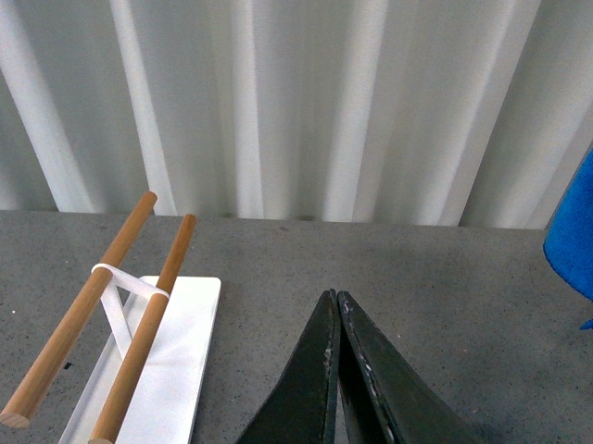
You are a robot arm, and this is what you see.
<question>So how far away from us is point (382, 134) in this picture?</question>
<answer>54.5 cm</answer>
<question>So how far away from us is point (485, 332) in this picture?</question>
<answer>44.2 cm</answer>
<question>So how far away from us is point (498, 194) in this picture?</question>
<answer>63.0 cm</answer>
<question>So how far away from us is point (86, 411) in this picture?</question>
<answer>34.0 cm</answer>
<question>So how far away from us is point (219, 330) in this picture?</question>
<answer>42.4 cm</answer>
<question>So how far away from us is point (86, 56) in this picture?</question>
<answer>49.7 cm</answer>
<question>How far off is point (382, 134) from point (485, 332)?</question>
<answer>30.1 cm</answer>
